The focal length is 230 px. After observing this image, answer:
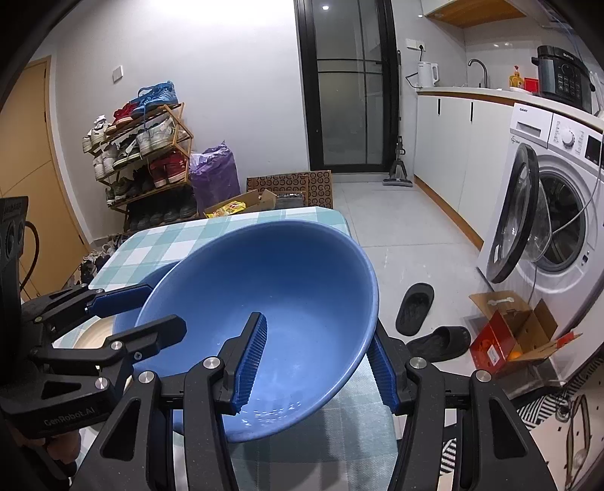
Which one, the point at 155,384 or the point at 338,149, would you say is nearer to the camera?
the point at 155,384

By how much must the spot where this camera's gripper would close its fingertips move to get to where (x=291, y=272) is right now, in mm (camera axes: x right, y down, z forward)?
(-19, -28, 61)

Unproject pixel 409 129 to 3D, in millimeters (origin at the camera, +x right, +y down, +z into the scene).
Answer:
(830, -1136, 1627)

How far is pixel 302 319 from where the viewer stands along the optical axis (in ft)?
0.572

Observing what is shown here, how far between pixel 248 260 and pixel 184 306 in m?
0.070

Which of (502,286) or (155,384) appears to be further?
(502,286)

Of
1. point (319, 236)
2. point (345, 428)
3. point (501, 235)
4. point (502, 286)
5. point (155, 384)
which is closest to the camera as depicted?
point (155, 384)

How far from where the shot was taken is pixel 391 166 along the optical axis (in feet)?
6.028

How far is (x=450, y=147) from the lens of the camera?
119.5 centimetres

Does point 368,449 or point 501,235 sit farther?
point 501,235

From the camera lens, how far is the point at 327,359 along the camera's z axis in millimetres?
139

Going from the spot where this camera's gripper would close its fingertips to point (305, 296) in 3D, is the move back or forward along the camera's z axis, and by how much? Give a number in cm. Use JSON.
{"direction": "forward", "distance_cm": 5.2}

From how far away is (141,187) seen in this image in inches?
39.75

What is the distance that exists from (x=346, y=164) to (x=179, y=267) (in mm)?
1974

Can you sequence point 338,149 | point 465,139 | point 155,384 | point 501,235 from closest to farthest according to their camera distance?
point 155,384, point 501,235, point 465,139, point 338,149

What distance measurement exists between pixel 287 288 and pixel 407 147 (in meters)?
2.039

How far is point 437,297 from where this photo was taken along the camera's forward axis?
0.888 m

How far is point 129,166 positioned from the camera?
3.419 ft

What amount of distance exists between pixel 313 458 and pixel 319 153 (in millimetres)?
2000

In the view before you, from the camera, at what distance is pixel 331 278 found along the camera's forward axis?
0.165 meters

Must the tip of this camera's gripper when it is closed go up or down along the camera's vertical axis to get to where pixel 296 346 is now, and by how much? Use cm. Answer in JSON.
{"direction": "down", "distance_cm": 2.5}

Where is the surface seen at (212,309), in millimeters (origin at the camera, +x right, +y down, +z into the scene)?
(-87, 42, 185)

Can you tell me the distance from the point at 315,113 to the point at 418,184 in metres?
1.085

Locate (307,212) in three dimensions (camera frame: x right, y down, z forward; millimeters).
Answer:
(-13, -125, 578)

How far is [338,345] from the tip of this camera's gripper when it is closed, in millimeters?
24

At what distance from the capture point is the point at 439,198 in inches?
58.68

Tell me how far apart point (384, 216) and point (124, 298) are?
1.490 metres
